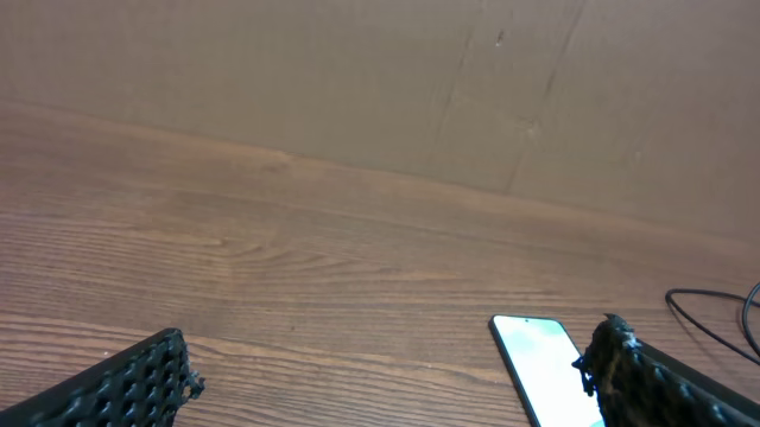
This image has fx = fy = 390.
Q: Lateral offset, tool tip to the phone? A rough figure will do.
A: Probably 0.14 meters to the right.
Q: Depth of the phone from the viewer? A rough figure will do.
A: Roughly 0.34 meters.
